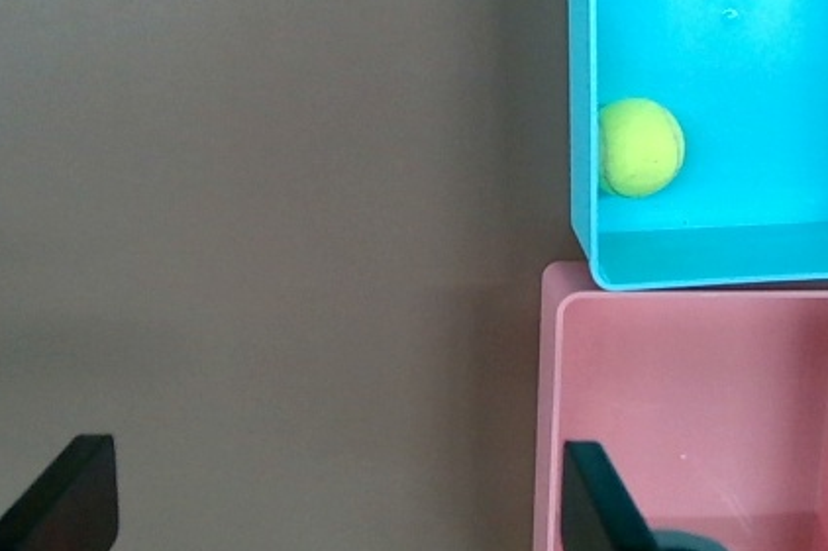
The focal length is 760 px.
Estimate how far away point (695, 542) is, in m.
0.580
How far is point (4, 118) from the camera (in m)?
0.539
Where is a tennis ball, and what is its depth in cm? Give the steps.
Location: (640, 146)
Edges: (641, 99), (641, 197)
Apparent size = 197 - 99 = 98 px
True size ≈ 6.4 cm
Distance = focal length × true size / apparent size = 760 × 6.4 / 98 = 49.6 cm
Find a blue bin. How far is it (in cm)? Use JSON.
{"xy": [783, 253], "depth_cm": 49.1}
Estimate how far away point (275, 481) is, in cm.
58.3
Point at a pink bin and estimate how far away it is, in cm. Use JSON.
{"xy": [744, 436], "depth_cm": 57.2}
